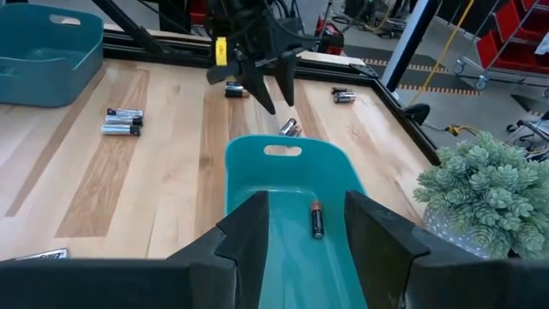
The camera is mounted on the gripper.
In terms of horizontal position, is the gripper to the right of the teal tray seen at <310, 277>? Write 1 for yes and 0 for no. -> 0
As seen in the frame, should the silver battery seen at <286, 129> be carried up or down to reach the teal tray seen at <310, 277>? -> down
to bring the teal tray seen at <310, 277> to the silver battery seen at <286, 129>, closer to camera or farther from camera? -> farther
